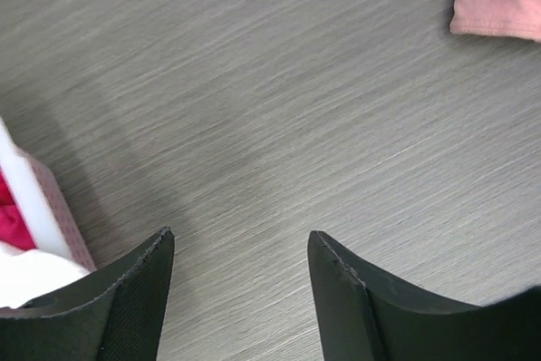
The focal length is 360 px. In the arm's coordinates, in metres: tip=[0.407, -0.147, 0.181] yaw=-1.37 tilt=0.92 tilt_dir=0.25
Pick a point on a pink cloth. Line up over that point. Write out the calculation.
Pink cloth: at (496, 4)
Spot straight below the gripper: (256, 221)
Error right in the image ≈ 0.184 m
Error up in the image ≈ 0.168 m
Image right, in the arm's axes = (cos(yaw), sin(yaw)) = (cos(-1.37), sin(-1.37)) = (0.199, -0.980)
Image up, in the arm's axes = (-sin(yaw), cos(yaw)) = (0.980, 0.199)
Move = error right · image right + error up · image up = 0.184 · (0.199, -0.980) + 0.168 · (0.980, 0.199) = (0.201, -0.147) m
New position = tip + move = (0.407, -0.147) + (0.201, -0.147) = (0.608, -0.294) m
Length of the move = √(0.201² + (-0.147)²) = 0.249 m
Already lined up (within 0.02 m)? 0.249 ≥ 0.02, so no
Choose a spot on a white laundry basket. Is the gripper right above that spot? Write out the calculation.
White laundry basket: at (30, 181)
Spot straight below the gripper: (256, 221)
Error right in the image ≈ -0.135 m
Error up in the image ≈ 0.028 m
Image right, in the arm's axes = (cos(yaw), sin(yaw)) = (cos(-1.37), sin(-1.37)) = (0.199, -0.980)
Image up, in the arm's axes = (-sin(yaw), cos(yaw)) = (0.980, 0.199)
Move = error right · image right + error up · image up = -0.135 · (0.199, -0.980) + 0.028 · (0.980, 0.199) = (0.001, 0.138) m
New position = tip + move = (0.407, -0.147) + (0.001, 0.138) = (0.408, -0.009) m
Length of the move = √(0.001² + 0.138²) = 0.138 m
Lined up (within 0.02 m)? 0.138 ≥ 0.02, so no
